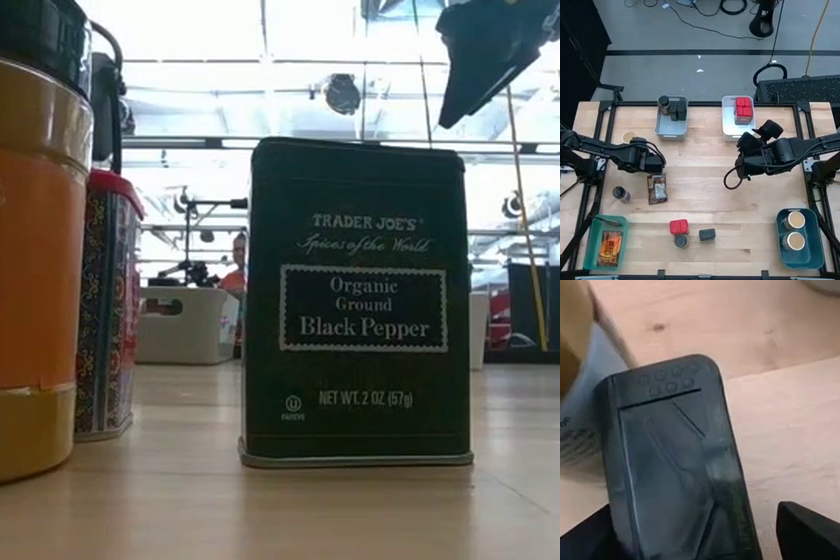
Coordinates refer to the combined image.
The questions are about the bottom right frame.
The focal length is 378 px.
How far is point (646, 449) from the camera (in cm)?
8.6
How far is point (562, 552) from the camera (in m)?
0.07
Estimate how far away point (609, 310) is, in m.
0.19
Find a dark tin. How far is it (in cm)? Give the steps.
Pixel: (677, 481)
Opposite edges: (609, 497), (742, 476)
Size in pixels = sqrt((742 - 609)^2 + (497 - 476)^2) = 135 px
True size ≈ 3.0 cm
Distance from the camera = focal length * true size / size in pixels = 378 * 3.0 / 135 = 8.4 cm
